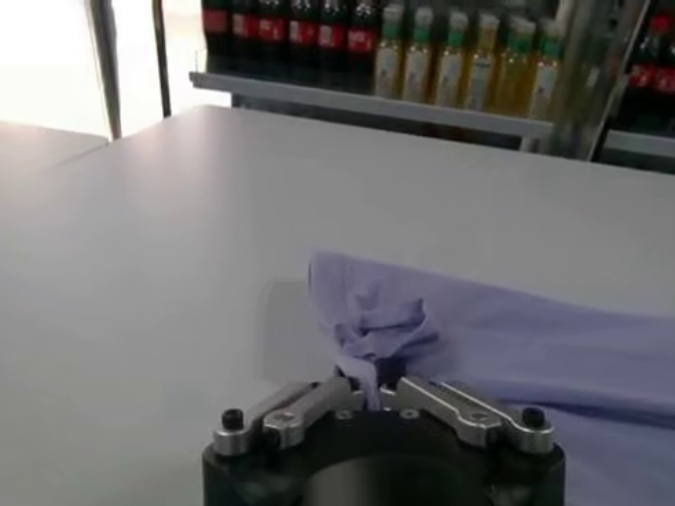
Give me the range from the camera to the spot at (102, 459).
Options: 6.9 inches | 10.7 inches
6.9 inches
Estimate the distance that separates the spot at (454, 59) and the spot at (520, 120).
Options: 16.3 inches | 8.2 inches
8.2 inches
Estimate depth: the spot at (246, 91).
Options: 67.5 inches | 44.9 inches | 29.9 inches | 19.9 inches
44.9 inches
Estimate the camera's range to the spot at (520, 120).
Options: 21.2 inches | 41.5 inches
41.5 inches
Quick one: depth of the spot at (314, 182)?
Options: 28.0 inches | 17.4 inches
17.4 inches
